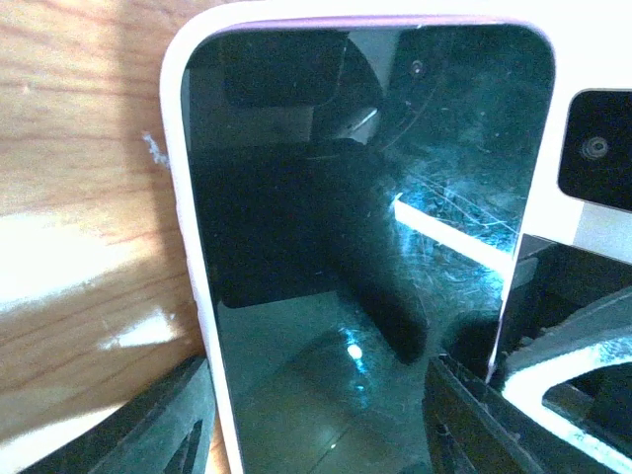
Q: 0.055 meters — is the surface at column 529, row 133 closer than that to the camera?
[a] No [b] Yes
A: [a]
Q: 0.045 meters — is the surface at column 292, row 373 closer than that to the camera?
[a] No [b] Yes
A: [a]
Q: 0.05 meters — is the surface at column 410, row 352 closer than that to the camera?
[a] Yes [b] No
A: [b]
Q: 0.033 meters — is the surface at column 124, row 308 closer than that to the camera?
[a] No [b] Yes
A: [a]
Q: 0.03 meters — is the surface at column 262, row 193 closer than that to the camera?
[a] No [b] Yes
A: [a]
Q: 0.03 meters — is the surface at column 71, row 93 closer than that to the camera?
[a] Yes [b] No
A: [b]
